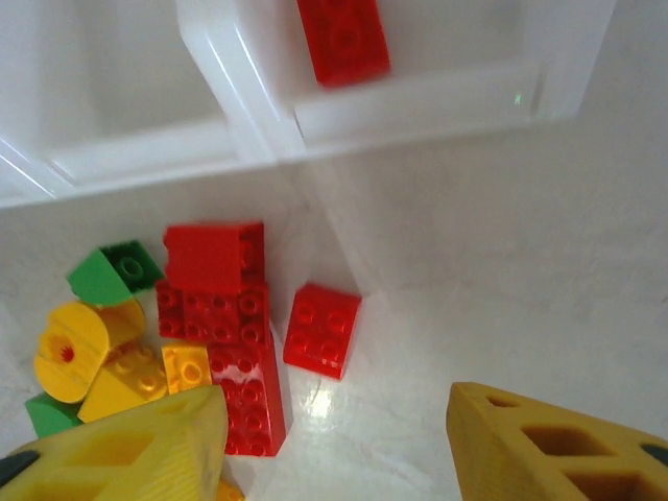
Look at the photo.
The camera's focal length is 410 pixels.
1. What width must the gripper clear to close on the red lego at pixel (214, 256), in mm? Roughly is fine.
I'd put it at 34 mm.
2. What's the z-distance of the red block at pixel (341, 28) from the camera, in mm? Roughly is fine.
It's roughly 171 mm from the lens.
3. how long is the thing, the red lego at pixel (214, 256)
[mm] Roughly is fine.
Around 47 mm, longest side.
